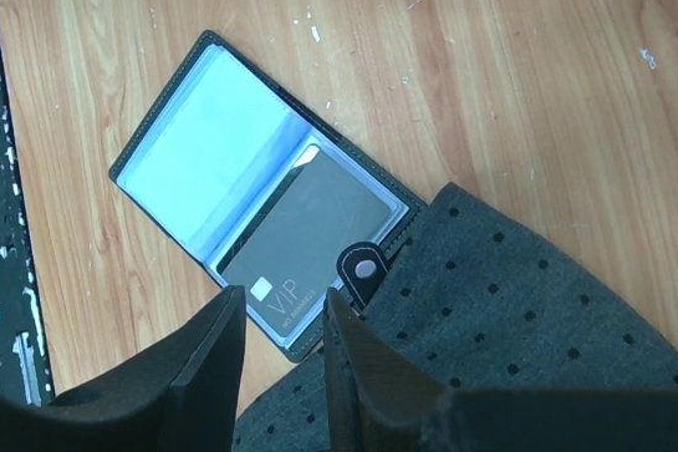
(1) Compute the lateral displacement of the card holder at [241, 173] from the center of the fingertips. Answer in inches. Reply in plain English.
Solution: Best guess: 1.0 inches to the left.
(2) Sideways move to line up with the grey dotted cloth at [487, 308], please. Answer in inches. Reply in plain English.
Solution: 3.4 inches to the right, more or less.
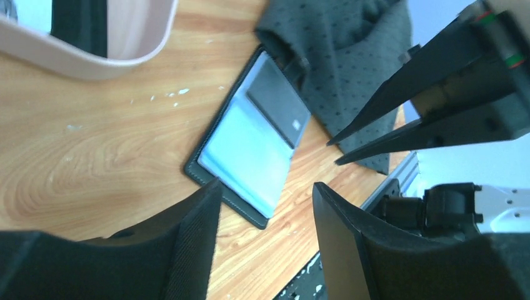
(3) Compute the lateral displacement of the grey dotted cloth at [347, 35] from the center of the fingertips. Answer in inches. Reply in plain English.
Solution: Best guess: 4.2 inches to the right.
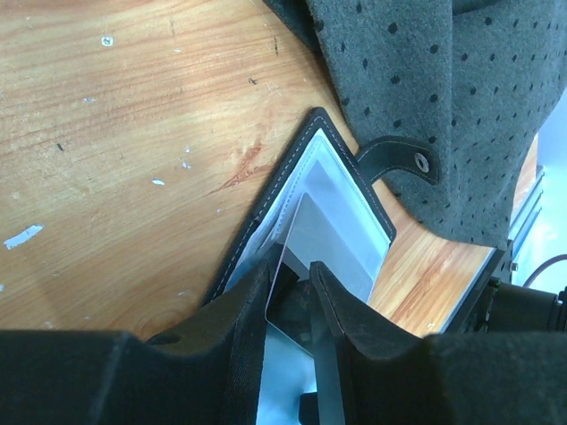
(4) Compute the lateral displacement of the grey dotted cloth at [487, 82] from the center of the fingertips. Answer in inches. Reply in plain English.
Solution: Best guess: 4.7 inches to the right.
